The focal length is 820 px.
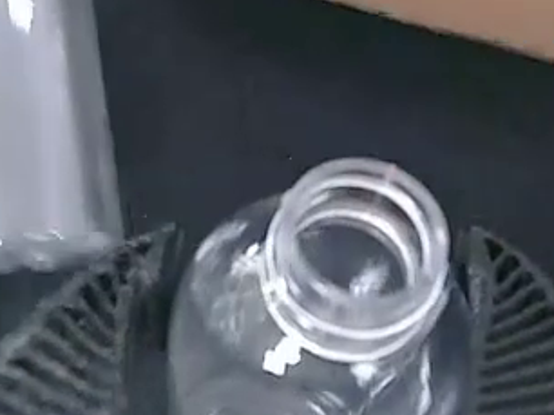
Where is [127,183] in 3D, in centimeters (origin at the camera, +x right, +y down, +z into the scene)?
(-4.0, -0.6, 22.0)

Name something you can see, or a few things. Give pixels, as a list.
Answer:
- clear bottle [317,386]

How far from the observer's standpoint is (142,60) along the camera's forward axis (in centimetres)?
22.6

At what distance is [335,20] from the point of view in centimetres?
23.7

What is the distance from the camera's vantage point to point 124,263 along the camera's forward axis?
126mm

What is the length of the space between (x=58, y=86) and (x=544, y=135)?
0.140 meters

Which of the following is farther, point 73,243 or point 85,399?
point 73,243

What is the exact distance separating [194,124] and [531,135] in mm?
99

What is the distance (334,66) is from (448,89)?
35 millimetres

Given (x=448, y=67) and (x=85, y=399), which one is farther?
(x=448, y=67)

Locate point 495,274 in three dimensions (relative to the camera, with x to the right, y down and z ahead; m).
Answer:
(0.032, 0.010, 0.123)

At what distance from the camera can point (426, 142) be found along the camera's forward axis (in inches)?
9.26

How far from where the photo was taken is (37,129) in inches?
7.38

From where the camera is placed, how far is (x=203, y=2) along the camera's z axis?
0.760 feet

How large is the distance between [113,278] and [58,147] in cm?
7.5

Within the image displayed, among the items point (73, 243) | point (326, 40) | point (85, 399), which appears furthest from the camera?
point (326, 40)

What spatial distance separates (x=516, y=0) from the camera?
0.719 feet

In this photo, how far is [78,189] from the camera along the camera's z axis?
0.189 meters
